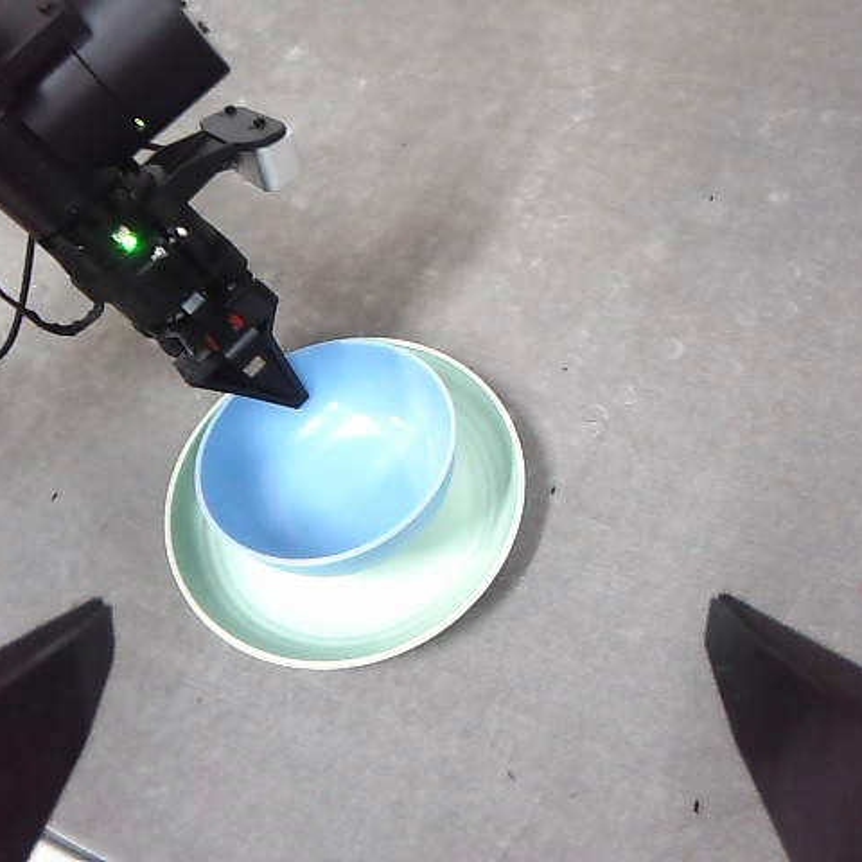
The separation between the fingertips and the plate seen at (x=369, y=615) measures 307 mm.
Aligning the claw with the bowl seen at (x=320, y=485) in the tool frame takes 51 mm left and 126 mm down.
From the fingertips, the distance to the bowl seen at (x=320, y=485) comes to 344 mm.
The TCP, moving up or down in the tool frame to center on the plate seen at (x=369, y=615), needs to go 171 mm down.
